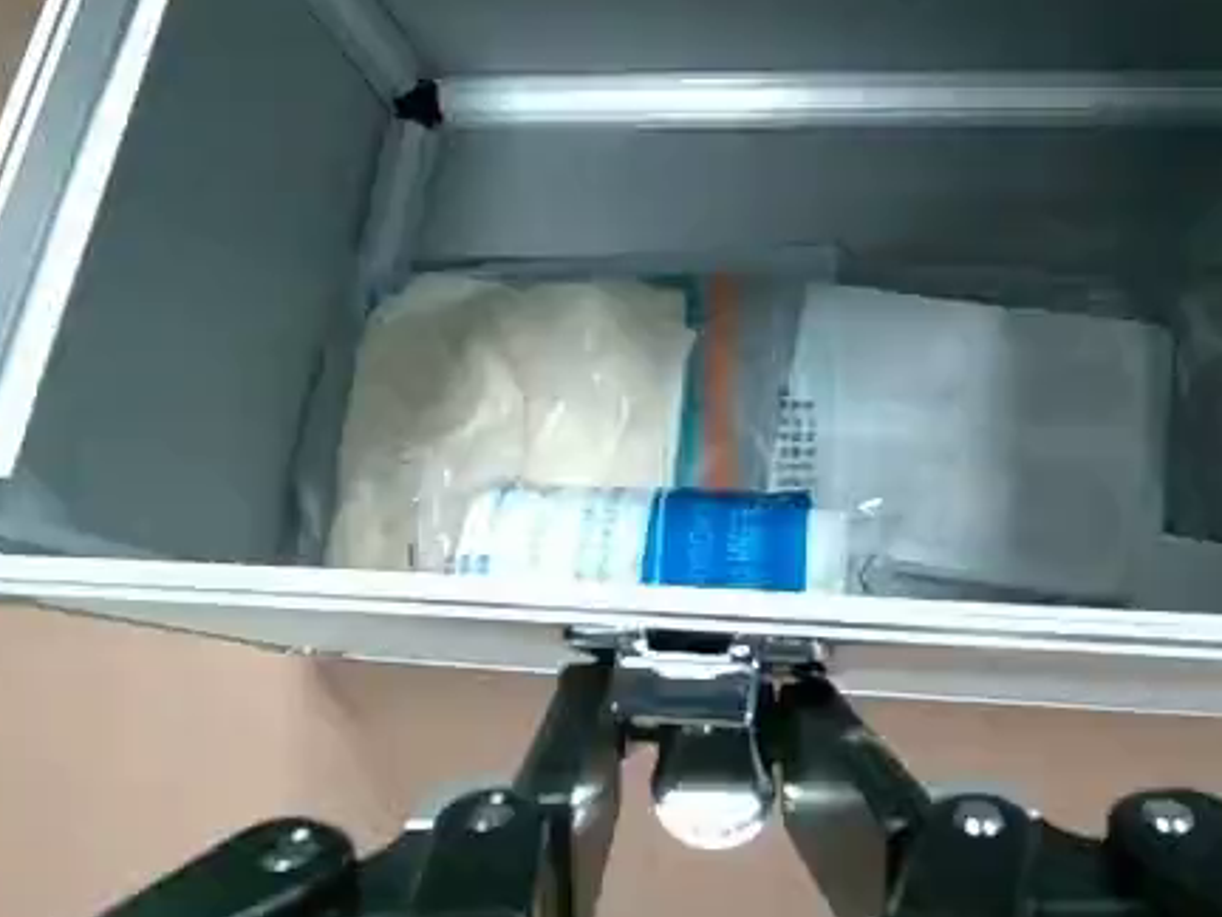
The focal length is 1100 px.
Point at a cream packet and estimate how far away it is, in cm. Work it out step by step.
Position in the image: (504, 428)
Edges: (347, 420), (678, 431)
Size in pixels = √((678 − 347)² + (431 − 420)²) = 331 px
Physical size ≈ 8.0 cm
Depth = focal length × physical size / size in pixels = 1100 × 8.0 / 331 = 26.6 cm
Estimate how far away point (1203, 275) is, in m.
0.267
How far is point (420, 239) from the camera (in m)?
0.294
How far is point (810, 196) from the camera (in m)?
0.287
